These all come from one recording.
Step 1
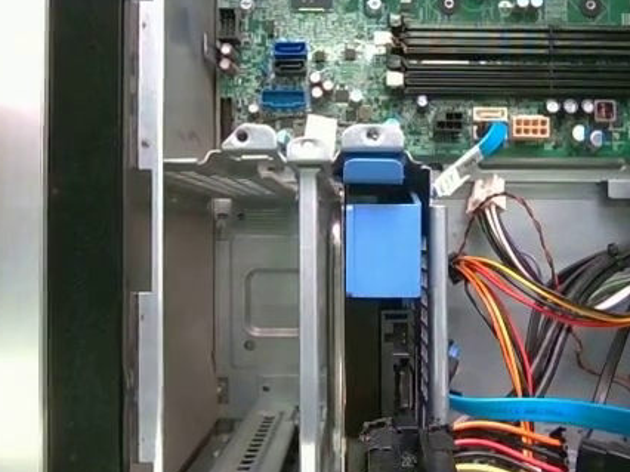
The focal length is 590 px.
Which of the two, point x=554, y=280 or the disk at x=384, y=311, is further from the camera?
point x=554, y=280
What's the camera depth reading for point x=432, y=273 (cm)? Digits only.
17.2
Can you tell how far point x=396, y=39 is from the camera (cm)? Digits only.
29.2
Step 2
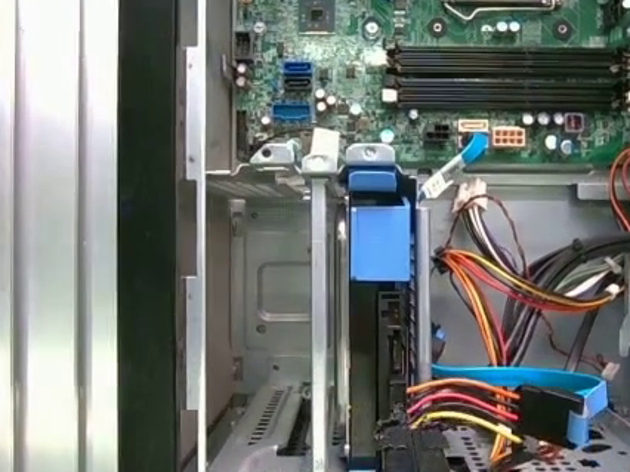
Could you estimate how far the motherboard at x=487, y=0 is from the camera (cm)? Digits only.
33.7
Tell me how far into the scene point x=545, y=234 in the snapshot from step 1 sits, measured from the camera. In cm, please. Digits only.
30.7
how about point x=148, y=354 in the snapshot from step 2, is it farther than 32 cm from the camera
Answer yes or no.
No
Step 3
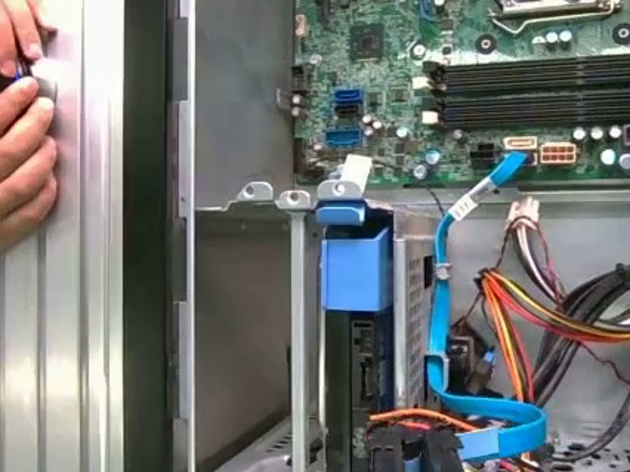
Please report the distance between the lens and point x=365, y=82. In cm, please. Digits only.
35.6
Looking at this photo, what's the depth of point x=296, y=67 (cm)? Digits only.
37.2
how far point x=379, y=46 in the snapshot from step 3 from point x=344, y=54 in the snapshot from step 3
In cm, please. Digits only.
2.3
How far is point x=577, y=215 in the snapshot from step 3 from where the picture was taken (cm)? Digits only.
33.1
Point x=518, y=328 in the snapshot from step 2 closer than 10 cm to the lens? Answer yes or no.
No
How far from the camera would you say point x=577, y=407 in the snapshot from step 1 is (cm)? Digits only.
19.0
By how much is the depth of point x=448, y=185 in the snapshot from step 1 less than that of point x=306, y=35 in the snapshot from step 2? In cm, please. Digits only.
9.5
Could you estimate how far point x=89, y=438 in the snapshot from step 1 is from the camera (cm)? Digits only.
15.2
